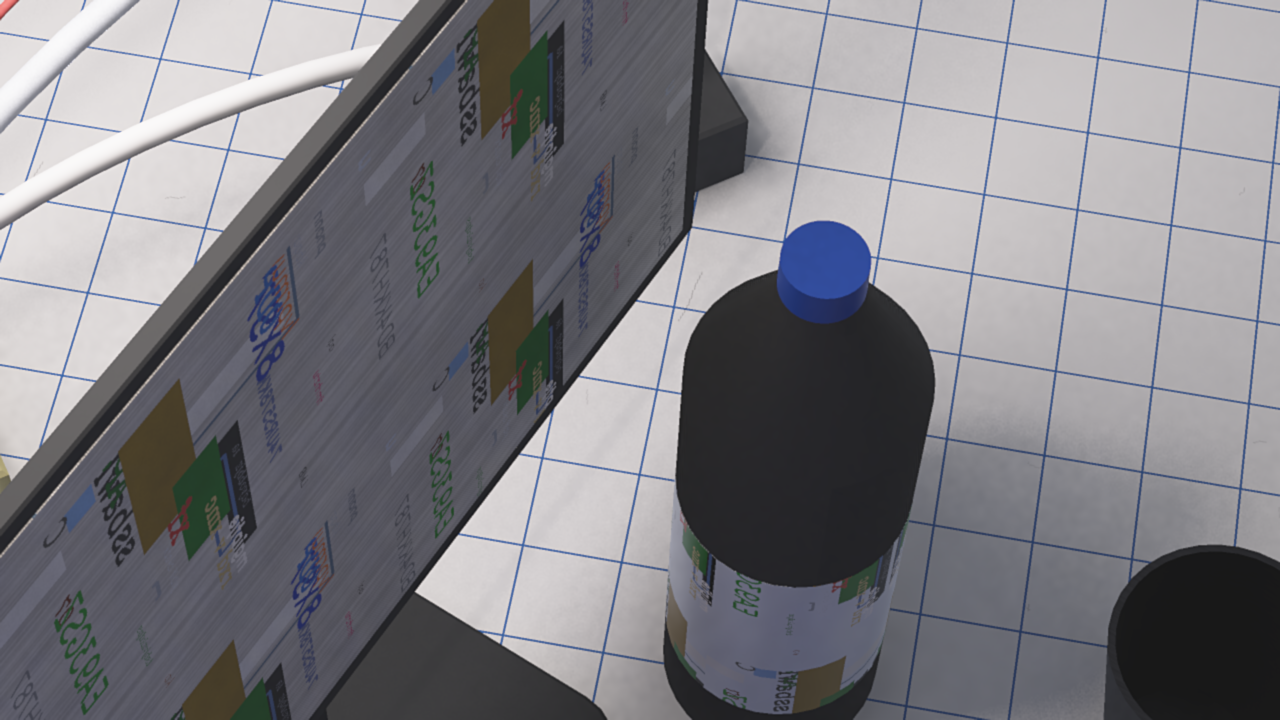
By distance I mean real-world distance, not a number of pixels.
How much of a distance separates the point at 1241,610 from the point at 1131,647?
0.045 meters

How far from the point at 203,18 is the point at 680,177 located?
1.057ft

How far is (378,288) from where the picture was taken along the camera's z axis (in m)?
1.013

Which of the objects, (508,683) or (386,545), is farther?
(508,683)

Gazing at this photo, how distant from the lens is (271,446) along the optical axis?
1.000m

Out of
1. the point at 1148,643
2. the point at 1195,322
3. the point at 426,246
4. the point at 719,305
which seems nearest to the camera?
the point at 426,246

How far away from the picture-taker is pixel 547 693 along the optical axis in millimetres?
1299

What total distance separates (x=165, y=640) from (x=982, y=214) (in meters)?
0.541

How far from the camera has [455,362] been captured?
1118 mm

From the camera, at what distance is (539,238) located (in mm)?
1130

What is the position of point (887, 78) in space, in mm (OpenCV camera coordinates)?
(112, -128, 1463)

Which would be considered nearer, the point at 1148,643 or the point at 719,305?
the point at 719,305

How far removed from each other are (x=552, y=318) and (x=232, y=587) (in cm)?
20.6

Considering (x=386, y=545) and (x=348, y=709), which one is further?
(x=348, y=709)

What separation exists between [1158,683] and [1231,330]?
179 millimetres

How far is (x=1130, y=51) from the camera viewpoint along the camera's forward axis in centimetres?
147.3

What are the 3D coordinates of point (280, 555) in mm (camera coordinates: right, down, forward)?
(-118, 64, 1059)

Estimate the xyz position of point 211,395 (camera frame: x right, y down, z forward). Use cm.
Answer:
(-12.4, 1.0, 93.5)

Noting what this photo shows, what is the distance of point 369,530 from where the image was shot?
3.703 feet

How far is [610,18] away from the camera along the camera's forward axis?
3.534ft

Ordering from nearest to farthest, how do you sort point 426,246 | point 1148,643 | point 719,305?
point 426,246 → point 719,305 → point 1148,643

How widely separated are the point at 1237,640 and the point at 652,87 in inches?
13.12

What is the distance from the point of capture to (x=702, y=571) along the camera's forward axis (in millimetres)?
1188
